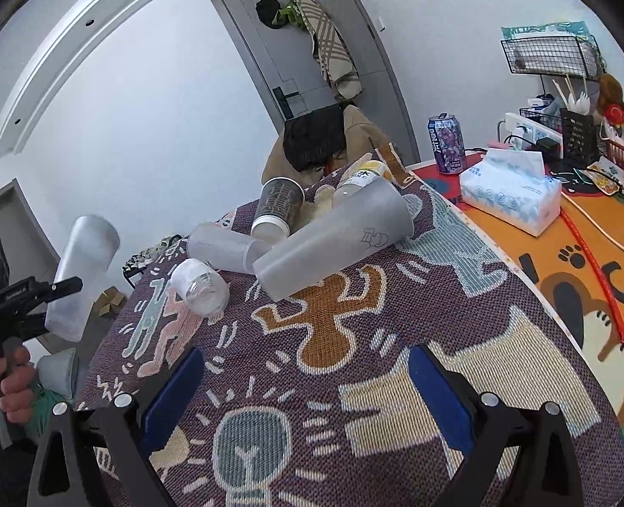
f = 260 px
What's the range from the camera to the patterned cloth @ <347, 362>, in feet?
0.7 ft

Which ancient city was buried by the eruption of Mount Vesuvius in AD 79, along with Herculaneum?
Pompeii

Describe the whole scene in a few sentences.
A gripper reaches over a table covered with a woven cloth showing cartoon-like figures, where several cups and bottles lie or stand together. Another table with an orange animal-print cover holds tissues, a drink can and wire baskets. Behind them are a chair draped with clothes, white walls and a grey door, and a hand holds a second gripper at the left.

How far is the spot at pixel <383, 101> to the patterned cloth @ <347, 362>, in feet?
5.9 ft

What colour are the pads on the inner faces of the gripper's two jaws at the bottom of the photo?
Dark blue

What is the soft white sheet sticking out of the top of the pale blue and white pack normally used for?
It is a tissue, used for wiping hands, faces or small spills.

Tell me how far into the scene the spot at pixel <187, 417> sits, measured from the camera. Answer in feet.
0.7 ft

